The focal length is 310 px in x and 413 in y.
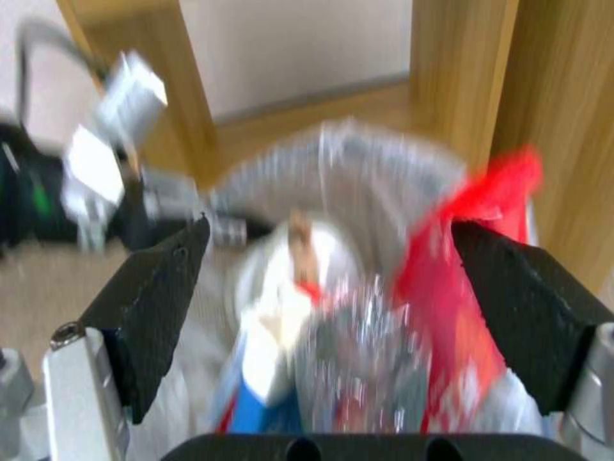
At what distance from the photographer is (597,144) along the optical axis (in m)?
0.429

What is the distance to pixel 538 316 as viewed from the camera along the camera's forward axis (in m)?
0.084

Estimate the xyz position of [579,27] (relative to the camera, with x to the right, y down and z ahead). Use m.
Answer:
(0.385, -0.213, 0.435)

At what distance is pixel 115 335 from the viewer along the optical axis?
0.071 metres

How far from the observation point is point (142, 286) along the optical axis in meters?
0.082

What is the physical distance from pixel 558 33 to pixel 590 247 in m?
0.248

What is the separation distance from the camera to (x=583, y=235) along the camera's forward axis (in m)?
0.463

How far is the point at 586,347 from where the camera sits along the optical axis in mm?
73

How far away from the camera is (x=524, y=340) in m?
0.089

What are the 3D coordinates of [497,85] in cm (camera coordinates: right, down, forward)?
(29.8, -16.9, 48.2)

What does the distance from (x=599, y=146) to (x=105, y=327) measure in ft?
1.916

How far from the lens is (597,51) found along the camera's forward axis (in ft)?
1.355

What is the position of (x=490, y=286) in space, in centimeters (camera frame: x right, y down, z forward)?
(6.2, 1.4, 10.4)

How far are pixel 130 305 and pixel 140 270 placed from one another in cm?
1.4

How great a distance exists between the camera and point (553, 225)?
52.1cm
